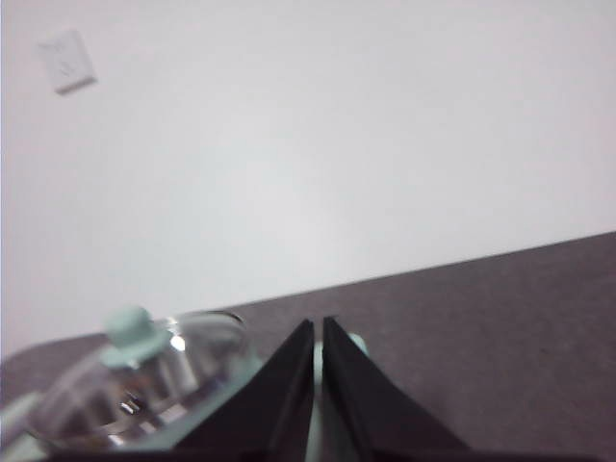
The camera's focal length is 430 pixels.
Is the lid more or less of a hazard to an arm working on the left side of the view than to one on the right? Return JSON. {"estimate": "more"}
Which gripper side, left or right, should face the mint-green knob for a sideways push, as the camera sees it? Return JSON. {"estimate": "left"}
